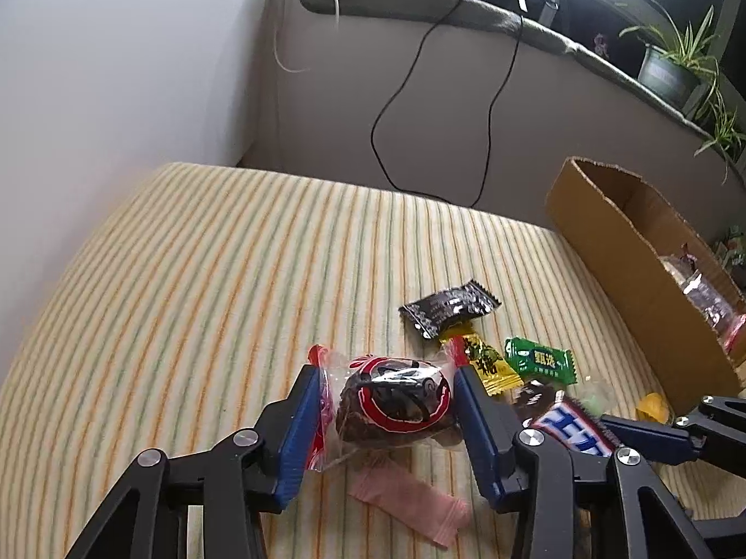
If the two objects were actually the same size, which would look bigger in the image, the green candy at (542, 363) or the pink wrapper at (412, 507)?
=> The pink wrapper.
Suppose a sheet of paper hides the photo's left half. Would most of the green candy at (542, 363) be hidden?
=> No.
Tapping the pink wrapper at (412, 507) on its right side as the camera sees it: will that move the pink wrapper at (412, 507) away from the green candy at (542, 363)?
=> Yes.
